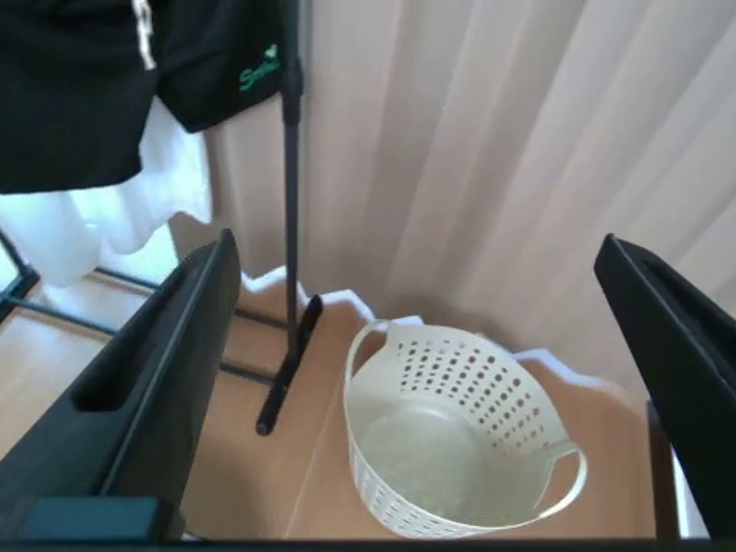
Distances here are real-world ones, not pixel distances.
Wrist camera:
A straight line from the spot at (313, 55) to the spot at (247, 77) would be 11.9 centimeters long.
From the viewpoint of this photo, the spot at (313, 55) is 85.5 centimeters away.
The depth of the spot at (676, 204) is 88.2 centimeters.
Taking depth into account, the spot at (463, 80) and the spot at (310, 89) are 28.3 centimeters apart.
The image puts the spot at (517, 505) at a depth of 96.3 centimeters.
Of the spot at (310, 89) and the spot at (453, 489), the one with the larger depth is the spot at (453, 489).
